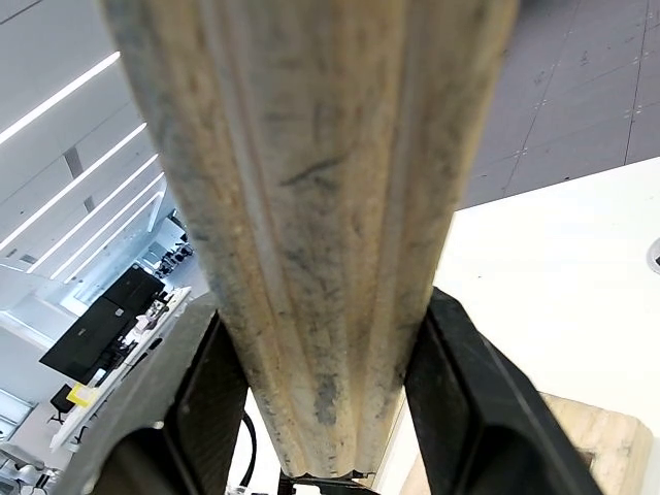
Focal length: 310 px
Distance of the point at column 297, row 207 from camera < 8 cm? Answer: Yep.
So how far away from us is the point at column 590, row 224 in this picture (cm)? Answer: 33.0
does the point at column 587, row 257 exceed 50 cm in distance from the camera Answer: Nope.
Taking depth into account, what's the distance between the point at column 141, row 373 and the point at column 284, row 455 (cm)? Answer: 6.5
